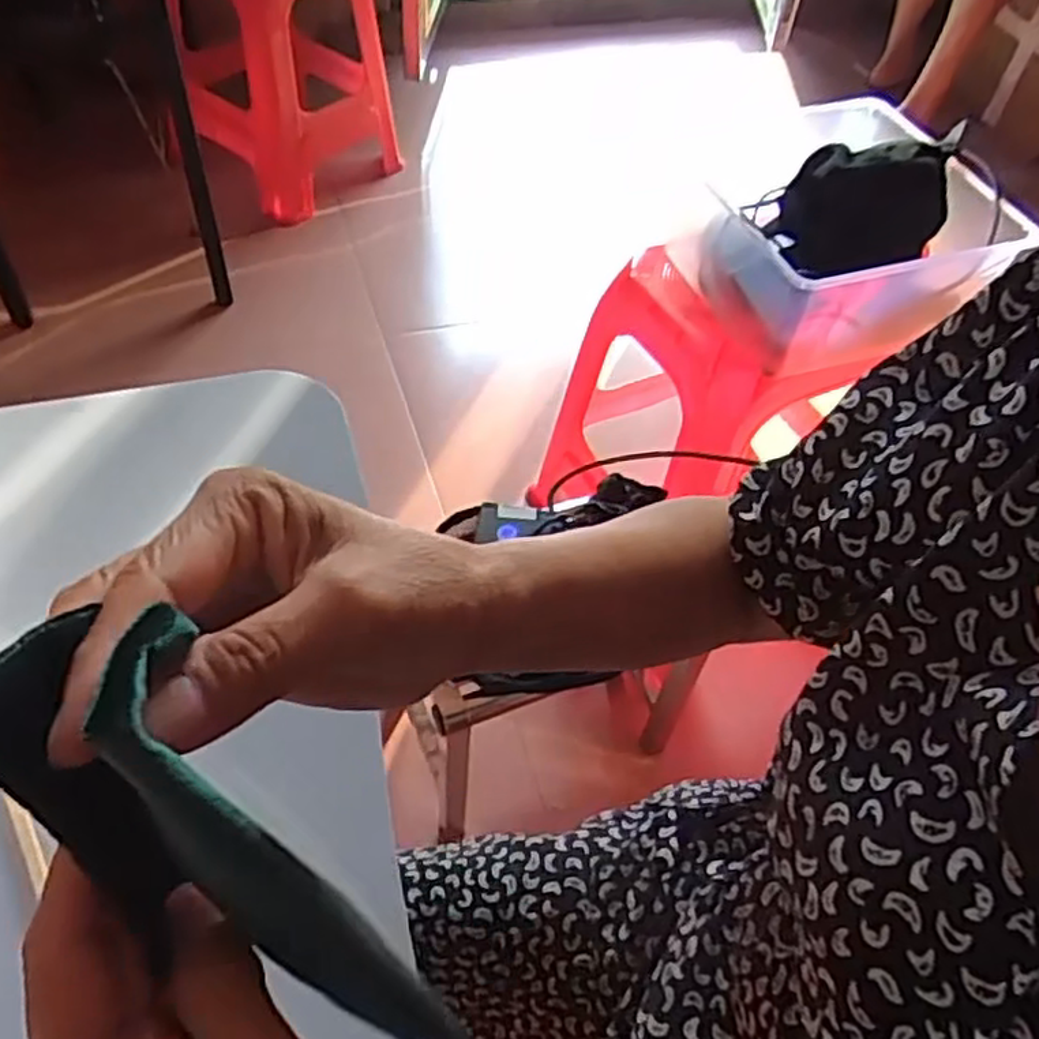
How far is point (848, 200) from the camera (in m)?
0.921
